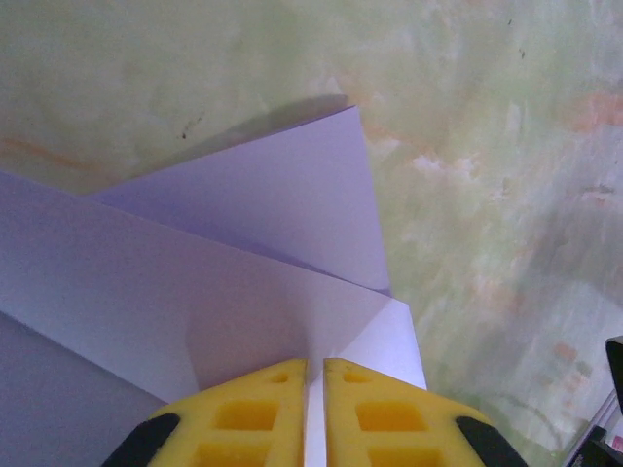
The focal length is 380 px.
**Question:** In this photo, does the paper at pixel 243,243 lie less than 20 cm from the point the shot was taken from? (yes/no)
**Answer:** Yes

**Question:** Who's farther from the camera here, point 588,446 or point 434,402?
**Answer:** Point 588,446, I'd say.

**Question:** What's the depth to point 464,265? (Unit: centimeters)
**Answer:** Roughly 14.7 cm.

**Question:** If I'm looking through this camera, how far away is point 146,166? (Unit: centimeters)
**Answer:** Looks like 6.5 cm.

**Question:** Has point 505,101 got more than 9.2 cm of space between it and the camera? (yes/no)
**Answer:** Yes

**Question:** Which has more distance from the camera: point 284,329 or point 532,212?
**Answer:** Point 532,212, by depth.

